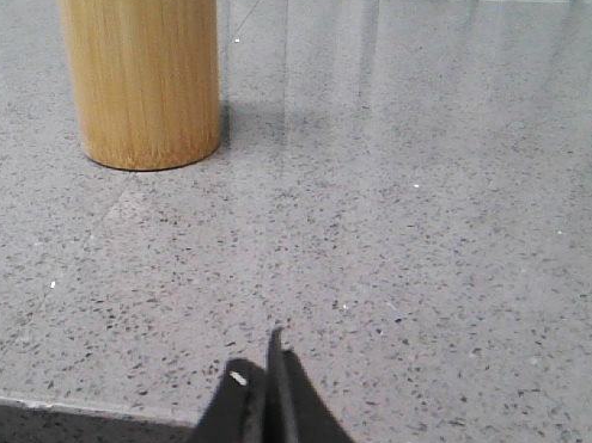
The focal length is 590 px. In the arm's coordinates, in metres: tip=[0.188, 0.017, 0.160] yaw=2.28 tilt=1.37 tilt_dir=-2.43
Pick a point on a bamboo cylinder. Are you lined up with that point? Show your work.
Bamboo cylinder: pixel (139, 65)
Where the gripper would land, going straight down: below the image
Gap right in the image: about -0.057 m
Gap up in the image: about 0.206 m
Image right, in the arm's axes = (cos(yaw), sin(yaw)) = (cos(2.28), sin(2.28)) = (-0.651, 0.759)
Image up, in the arm's axes = (-sin(yaw), cos(yaw)) = (-0.759, -0.651)
Move = gap right * image right + gap up * image up = -0.057 * (-0.651, 0.759) + 0.206 * (-0.759, -0.651) = (-0.119, -0.177) m
New position = tip + move = (0.188, 0.017) + (-0.119, -0.177) = (0.069, -0.160) m
Length of the move = sqrt((-0.119)^2 + (-0.177)^2) = 0.213 m
Lined up (within 0.02 m)? 0.213 >= 0.02, so no
